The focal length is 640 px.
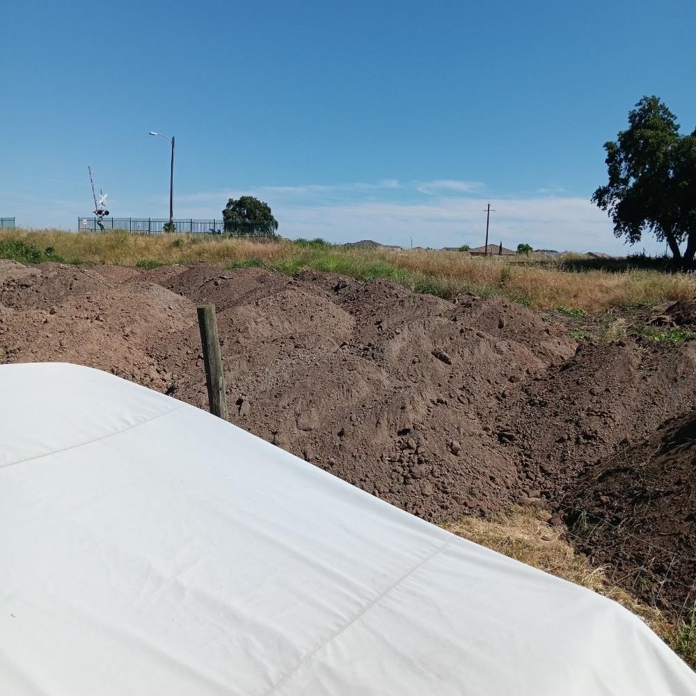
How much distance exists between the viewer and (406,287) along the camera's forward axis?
14.4 metres

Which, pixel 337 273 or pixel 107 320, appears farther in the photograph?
pixel 337 273

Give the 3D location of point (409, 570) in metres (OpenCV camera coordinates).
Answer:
(0.21, 0.75, 2.17)

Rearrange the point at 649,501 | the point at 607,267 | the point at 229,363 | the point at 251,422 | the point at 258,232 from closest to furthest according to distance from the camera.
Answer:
1. the point at 649,501
2. the point at 251,422
3. the point at 229,363
4. the point at 607,267
5. the point at 258,232

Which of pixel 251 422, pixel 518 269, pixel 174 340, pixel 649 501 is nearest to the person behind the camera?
pixel 649 501

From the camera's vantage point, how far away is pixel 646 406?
7.18m

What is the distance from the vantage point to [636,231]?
3234cm

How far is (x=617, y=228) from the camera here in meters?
32.8

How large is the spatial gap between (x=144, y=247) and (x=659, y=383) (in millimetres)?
24091

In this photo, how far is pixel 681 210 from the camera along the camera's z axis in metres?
30.0

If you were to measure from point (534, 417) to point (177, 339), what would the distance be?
5713mm

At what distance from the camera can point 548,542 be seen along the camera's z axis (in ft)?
16.4

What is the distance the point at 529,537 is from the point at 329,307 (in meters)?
7.22

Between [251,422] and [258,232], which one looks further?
[258,232]

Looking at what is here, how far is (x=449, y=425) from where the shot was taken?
6.43 meters

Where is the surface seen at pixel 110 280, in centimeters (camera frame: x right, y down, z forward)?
(-590, -169, 1600)

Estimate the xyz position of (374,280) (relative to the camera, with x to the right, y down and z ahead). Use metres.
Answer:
(0.59, -1.47, 14.08)

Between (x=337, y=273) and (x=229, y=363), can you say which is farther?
(x=337, y=273)

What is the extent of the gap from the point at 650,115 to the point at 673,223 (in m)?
5.53

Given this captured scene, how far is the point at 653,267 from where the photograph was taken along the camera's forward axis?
31312 mm

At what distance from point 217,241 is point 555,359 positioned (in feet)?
67.5

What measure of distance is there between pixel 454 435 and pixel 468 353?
105 inches

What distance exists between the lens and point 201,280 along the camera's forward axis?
633 inches
